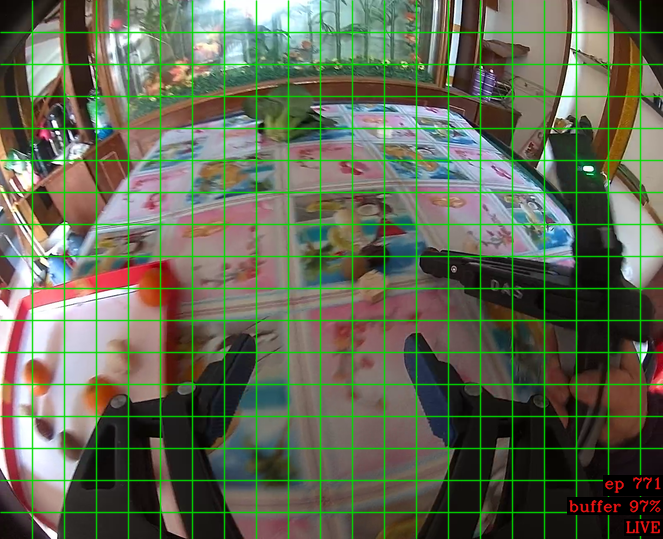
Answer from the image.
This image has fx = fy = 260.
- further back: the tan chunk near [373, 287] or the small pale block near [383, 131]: small pale block
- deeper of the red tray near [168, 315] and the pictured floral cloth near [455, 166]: pictured floral cloth
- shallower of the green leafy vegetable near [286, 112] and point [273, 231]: point [273, 231]
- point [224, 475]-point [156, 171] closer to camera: point [224, 475]
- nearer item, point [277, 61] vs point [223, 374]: point [223, 374]
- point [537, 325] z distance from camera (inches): 7
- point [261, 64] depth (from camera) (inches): 36
